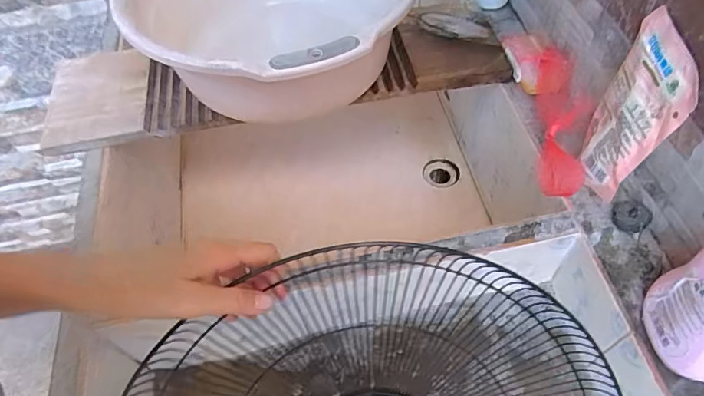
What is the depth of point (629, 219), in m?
0.460
